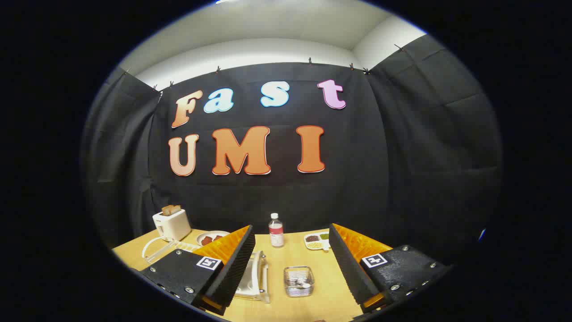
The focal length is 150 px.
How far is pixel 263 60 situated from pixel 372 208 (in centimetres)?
146.1

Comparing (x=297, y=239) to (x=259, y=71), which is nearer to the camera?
(x=297, y=239)

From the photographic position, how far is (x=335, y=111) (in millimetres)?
837

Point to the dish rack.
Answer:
[259, 286]

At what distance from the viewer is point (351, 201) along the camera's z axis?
80.9cm

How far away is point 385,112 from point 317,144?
1.784 feet

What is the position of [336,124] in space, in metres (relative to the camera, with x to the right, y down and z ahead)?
(0.285, -0.295, 0.833)

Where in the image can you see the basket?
(298, 281)

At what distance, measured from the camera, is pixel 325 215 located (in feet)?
2.653

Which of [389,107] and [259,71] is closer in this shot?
[389,107]

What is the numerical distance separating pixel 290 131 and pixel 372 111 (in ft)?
1.910

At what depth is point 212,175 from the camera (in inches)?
31.03

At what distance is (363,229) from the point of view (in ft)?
2.548

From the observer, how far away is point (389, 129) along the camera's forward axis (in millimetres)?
735

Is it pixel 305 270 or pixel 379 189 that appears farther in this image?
pixel 379 189

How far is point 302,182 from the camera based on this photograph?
0.810 m

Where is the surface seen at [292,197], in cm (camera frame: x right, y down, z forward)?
(1.2, 19.5, 80.4)

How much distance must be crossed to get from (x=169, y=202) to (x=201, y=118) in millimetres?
729

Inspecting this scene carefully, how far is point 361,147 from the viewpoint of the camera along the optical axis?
0.799m
